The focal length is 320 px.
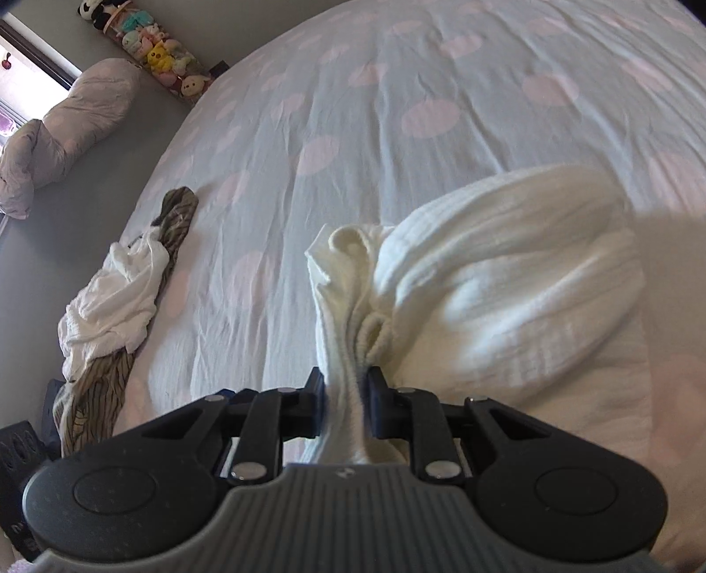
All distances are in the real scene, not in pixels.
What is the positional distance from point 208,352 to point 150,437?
11.39 inches

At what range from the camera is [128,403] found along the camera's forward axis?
0.39 m

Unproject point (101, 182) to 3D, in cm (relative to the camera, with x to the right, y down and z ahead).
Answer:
(-124.5, -56.2, 124.3)

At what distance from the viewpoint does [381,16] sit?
534 millimetres

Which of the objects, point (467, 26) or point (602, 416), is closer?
point (602, 416)

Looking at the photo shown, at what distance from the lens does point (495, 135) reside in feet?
0.88

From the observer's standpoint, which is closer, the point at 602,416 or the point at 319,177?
the point at 602,416

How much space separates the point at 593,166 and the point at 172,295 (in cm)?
51.9

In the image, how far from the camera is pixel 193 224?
18.65 inches

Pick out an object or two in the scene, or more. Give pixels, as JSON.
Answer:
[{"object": "white cloth", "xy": [486, 282]}]

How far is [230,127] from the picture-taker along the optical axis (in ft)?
1.91

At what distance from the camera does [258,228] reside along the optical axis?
378 millimetres

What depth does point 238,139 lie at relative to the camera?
0.53 m

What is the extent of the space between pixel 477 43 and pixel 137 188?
1743mm

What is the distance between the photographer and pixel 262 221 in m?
0.38

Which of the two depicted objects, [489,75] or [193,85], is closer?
[489,75]

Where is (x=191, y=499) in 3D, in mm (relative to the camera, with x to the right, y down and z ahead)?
(-28, 37, 45)

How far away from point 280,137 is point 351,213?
0.23 meters
